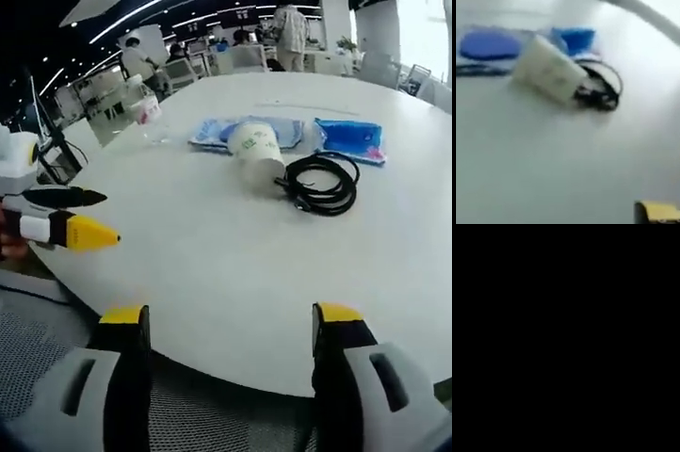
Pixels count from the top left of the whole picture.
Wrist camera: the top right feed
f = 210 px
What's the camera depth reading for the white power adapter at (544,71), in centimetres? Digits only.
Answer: 25.0
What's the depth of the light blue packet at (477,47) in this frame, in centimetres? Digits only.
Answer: 27.7
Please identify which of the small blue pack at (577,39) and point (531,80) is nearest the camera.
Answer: point (531,80)
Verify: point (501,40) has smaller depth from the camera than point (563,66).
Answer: no
